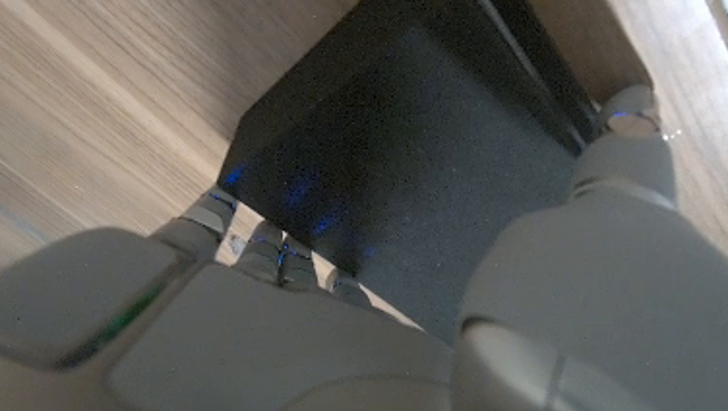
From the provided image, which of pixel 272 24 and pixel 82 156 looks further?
pixel 82 156

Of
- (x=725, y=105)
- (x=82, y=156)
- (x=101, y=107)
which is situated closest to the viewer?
(x=725, y=105)

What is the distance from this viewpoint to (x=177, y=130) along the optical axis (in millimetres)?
208

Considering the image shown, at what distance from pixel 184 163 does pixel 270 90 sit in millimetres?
82

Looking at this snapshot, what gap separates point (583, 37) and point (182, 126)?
170 millimetres

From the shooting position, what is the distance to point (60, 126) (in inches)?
9.58

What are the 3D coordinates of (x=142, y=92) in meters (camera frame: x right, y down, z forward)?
(-0.098, -0.047, 0.200)

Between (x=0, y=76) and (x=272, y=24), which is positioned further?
(x=0, y=76)

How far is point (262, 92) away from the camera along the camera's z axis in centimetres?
17.2

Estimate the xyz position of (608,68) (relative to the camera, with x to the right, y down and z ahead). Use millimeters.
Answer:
(70, -36, 116)

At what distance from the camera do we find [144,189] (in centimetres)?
25.4

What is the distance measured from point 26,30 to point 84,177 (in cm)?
8.9

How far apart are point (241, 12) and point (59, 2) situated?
0.09 m

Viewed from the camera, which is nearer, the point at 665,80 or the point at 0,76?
the point at 665,80

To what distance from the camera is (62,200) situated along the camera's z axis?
11.84 inches

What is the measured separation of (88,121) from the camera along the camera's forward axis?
0.755 feet

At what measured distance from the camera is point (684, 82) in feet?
0.37

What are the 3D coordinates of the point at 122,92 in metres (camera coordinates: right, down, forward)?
(-0.109, -0.048, 0.205)

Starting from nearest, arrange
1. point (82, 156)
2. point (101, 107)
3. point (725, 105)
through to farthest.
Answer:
point (725, 105) < point (101, 107) < point (82, 156)

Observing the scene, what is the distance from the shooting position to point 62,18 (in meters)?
0.19

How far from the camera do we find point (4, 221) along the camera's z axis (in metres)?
0.36

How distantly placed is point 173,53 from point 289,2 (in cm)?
6.2

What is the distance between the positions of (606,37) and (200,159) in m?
0.18
